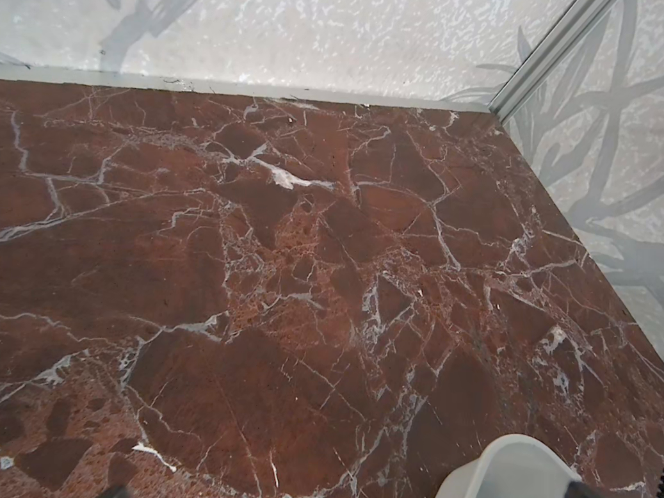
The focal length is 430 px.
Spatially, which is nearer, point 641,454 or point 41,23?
point 41,23

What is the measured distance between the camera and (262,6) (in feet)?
1.404

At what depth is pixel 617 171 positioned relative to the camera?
0.629 m

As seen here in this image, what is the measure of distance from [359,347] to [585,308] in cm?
34.4

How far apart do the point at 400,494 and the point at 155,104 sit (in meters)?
0.359

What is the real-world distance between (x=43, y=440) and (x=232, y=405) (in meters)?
0.102

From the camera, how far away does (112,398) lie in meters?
0.256

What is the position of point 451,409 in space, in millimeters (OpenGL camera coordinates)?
(102, -128, -357)

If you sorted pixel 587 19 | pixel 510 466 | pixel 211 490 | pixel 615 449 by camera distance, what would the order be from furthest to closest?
pixel 587 19
pixel 615 449
pixel 510 466
pixel 211 490

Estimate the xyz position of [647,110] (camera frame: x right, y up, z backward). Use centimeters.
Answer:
(44.2, 18.0, -59.2)

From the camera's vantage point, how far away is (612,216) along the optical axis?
0.641 m

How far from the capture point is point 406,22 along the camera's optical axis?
525 mm

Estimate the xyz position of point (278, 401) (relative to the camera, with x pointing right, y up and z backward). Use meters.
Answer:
(-0.036, -0.100, -0.298)

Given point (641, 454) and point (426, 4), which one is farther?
point (426, 4)

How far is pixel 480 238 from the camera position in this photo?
19.80 inches

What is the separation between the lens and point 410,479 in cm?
30.9

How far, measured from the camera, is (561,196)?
27.52 inches

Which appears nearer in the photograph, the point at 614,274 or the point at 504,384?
the point at 504,384

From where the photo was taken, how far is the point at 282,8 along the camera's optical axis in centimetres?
43.9

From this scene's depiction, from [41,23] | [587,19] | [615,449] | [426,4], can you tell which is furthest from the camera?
[587,19]

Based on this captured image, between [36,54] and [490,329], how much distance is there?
47.0 cm

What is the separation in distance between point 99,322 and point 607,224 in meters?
0.684
